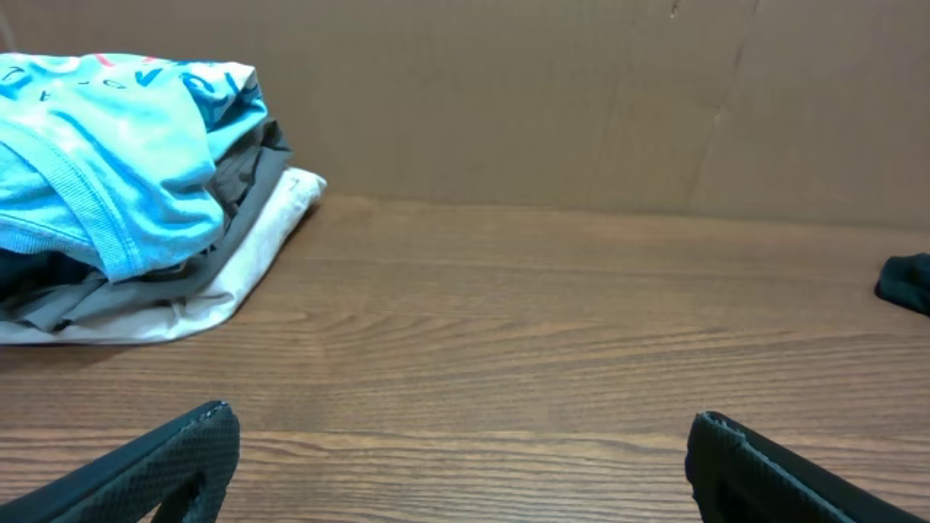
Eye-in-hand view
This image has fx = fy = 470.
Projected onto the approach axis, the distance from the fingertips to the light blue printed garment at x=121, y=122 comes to 241mm.
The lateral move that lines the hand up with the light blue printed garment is 225mm left.
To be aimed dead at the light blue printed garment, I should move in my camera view up.
